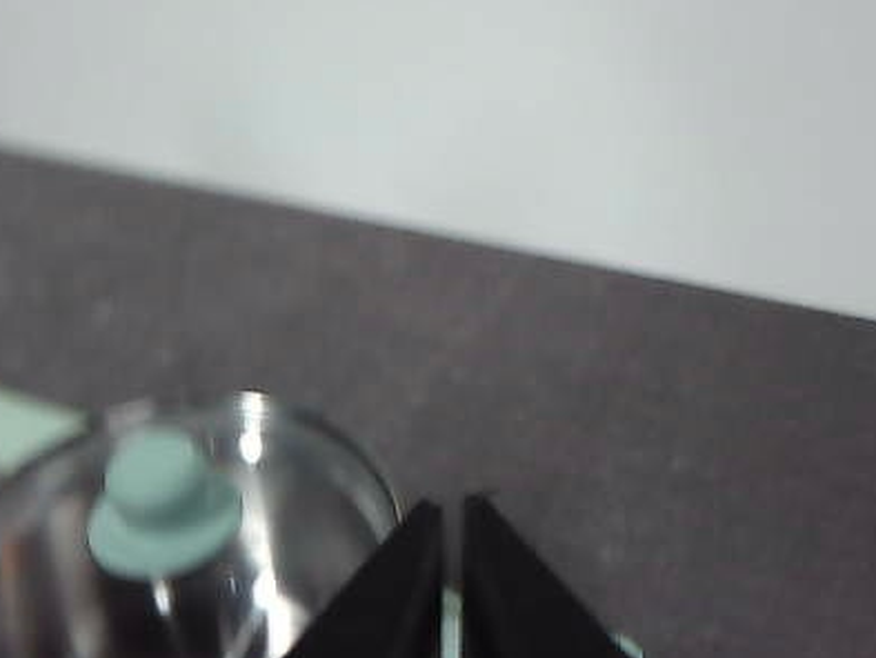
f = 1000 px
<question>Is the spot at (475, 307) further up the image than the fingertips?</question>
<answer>Yes.</answer>
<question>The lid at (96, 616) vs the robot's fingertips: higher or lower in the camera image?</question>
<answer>The lid at (96, 616) is lower in the camera image.</answer>
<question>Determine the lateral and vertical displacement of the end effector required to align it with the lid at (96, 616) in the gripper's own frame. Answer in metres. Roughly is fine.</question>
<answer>The sideways and vertical offset from the gripper's axis to the lid at (96, 616) is 0.13 m left and 0.18 m down.</answer>
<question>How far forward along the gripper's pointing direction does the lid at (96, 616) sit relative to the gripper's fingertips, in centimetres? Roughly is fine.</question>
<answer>Approx. 20 cm.</answer>
